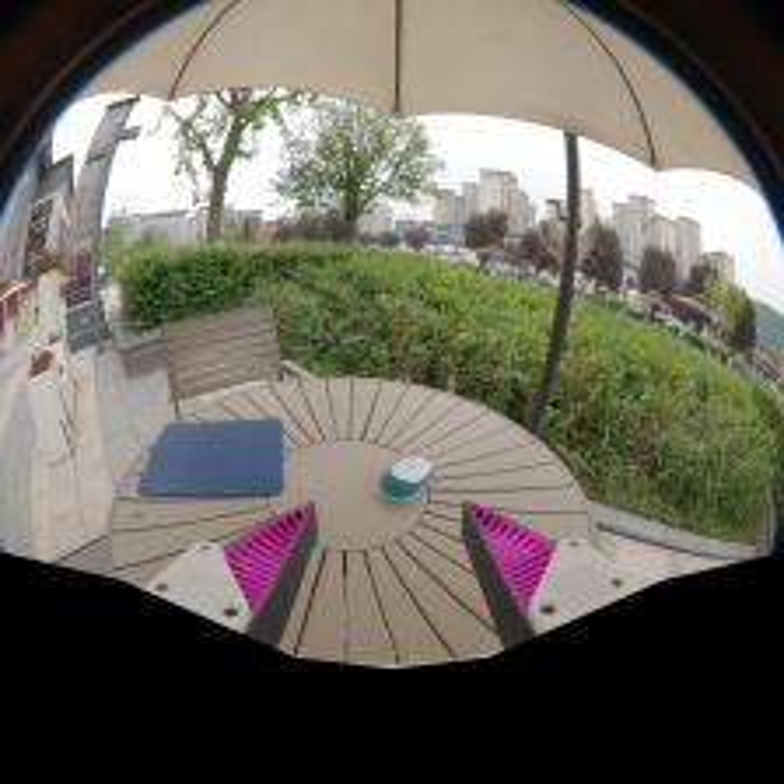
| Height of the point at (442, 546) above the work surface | 0.0 cm |
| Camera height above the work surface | 32.2 cm |
